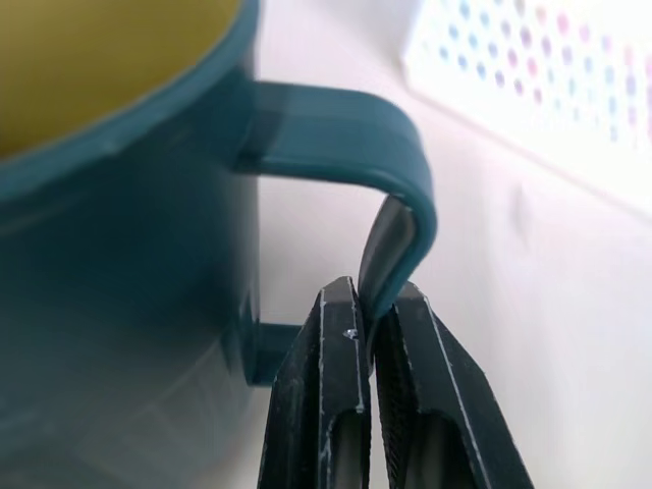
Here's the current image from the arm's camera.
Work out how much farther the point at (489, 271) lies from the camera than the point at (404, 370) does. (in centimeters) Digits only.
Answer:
12.2
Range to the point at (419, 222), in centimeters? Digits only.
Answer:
6.2
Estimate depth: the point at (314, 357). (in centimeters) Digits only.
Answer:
6.6
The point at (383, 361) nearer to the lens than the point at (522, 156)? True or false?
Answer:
True
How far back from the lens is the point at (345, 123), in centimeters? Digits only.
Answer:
6.1
